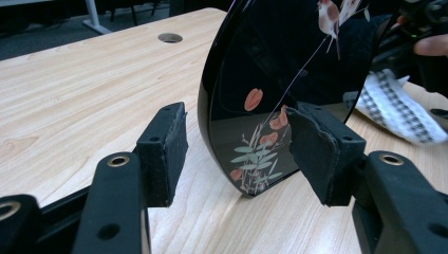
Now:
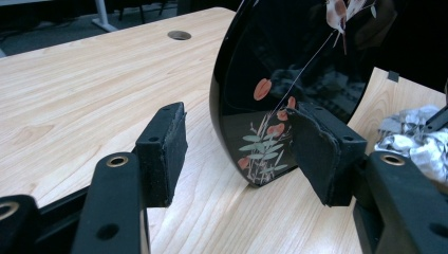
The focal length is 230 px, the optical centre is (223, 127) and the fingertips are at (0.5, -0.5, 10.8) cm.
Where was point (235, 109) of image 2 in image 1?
[229, 113]
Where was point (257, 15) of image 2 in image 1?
[249, 15]
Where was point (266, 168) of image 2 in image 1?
[260, 178]
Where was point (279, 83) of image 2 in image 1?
[271, 91]
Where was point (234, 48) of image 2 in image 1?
[225, 50]
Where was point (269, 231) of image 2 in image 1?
[264, 244]
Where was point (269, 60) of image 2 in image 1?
[264, 61]
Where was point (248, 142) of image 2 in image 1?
[240, 153]
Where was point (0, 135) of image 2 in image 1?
out of view
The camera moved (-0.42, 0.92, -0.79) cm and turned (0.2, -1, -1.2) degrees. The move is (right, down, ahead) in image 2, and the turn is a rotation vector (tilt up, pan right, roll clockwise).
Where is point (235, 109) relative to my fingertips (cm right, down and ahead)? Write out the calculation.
In image 1: (229, 113)
Lens distortion: small
Without the rotation = (229, 113) rotated by (-0.2, 1, 1.2) degrees = (233, 114)
Parallax in y = 114 - 109 = 5 px, too small to triangulate
Estimated depth: about 15.9 cm
Right of the camera = (x - centre x) * depth / focal length = (235 - 223) * 15.9 / 230 = 0.8 cm
Down from the camera = (y - centre y) * depth / focal length = (109 - 127) * 15.9 / 230 = -1.2 cm
From the fingertips = (right, down, depth) - fingertips = (0.8, -1.2, 15.9) - (0.5, -0.5, 10.8) = (0.3, -0.7, 5.1) cm
Is that point where the fingertips would close? no
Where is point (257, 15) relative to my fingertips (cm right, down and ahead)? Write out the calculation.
In image 1: (249, 15)
Lens distortion: small
Without the rotation = (249, 15) rotated by (-0.2, 1, 1.2) degrees = (255, 16)
Parallax in x = 255 - 257 = -2 px, too small to triangulate
Estimated depth: about 13.1 cm
Right of the camera = (x - centre x) * depth / focal length = (257 - 223) * 13.1 / 230 = 1.9 cm
Down from the camera = (y - centre y) * depth / focal length = (15 - 127) * 13.1 / 230 = -6.4 cm
From the fingertips = (right, down, depth) - fingertips = (1.9, -6.4, 13.1) - (0.5, -0.5, 10.8) = (1.4, -5.9, 2.3) cm
Is that point where the fingertips would close? no
